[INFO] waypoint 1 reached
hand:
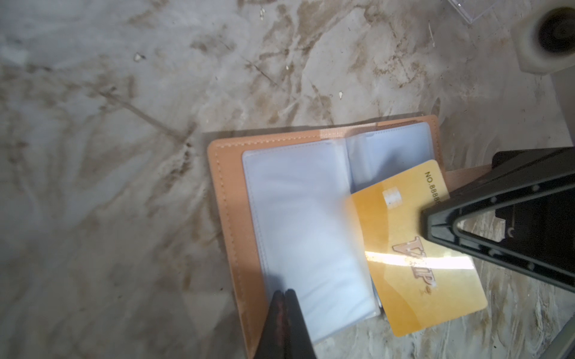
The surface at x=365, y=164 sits 12 centimeters from the camera.
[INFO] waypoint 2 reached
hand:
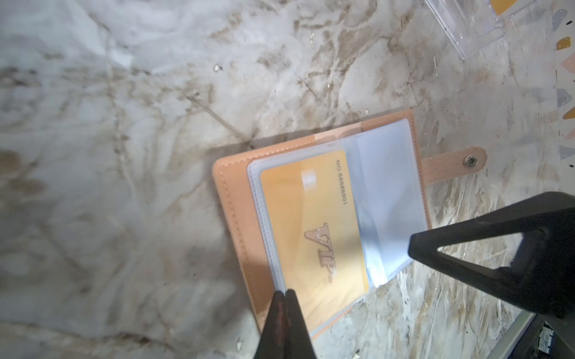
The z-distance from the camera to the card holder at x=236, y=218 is 9 centimeters.
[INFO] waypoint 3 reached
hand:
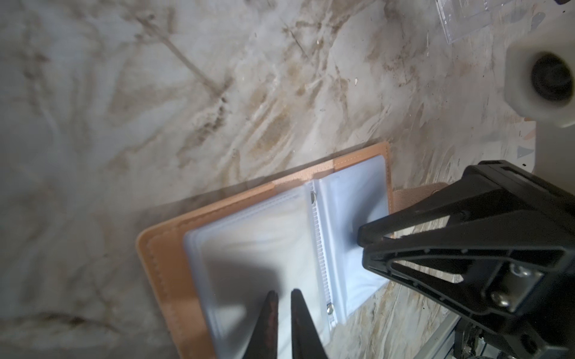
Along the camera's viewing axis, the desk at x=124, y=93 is 7 centimeters out.
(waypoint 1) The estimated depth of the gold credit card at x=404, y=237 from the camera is 11 centimeters.
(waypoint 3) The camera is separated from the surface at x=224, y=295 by 9 centimeters.
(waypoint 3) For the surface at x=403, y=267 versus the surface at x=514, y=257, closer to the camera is the surface at x=514, y=257.
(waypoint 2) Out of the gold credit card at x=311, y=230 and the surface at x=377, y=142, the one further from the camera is the surface at x=377, y=142.
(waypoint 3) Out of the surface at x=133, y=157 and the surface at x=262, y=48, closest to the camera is the surface at x=133, y=157.
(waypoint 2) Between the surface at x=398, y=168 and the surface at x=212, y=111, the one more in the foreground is the surface at x=212, y=111.
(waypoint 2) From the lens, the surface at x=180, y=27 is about 9 centimeters away.
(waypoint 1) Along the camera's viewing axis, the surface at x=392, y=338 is 13 centimeters out.
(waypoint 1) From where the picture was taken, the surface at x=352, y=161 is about 12 centimeters away.
